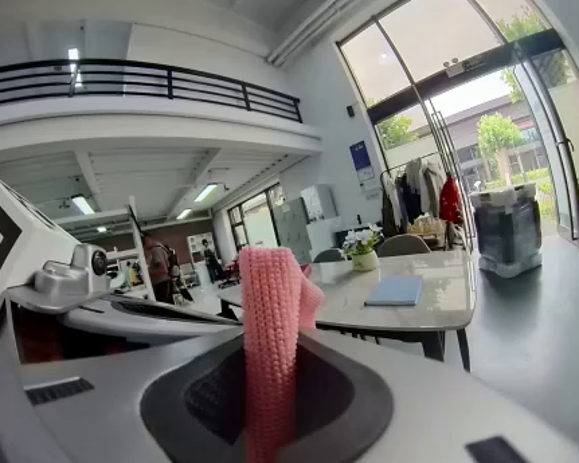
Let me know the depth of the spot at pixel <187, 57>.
It's about 2.41m away.
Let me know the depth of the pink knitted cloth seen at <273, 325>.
It's about 0.08m away.
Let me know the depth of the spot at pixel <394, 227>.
It's about 3.14m away.
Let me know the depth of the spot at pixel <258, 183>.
It's about 5.34m away.
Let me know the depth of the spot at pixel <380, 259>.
It's about 1.04m away.
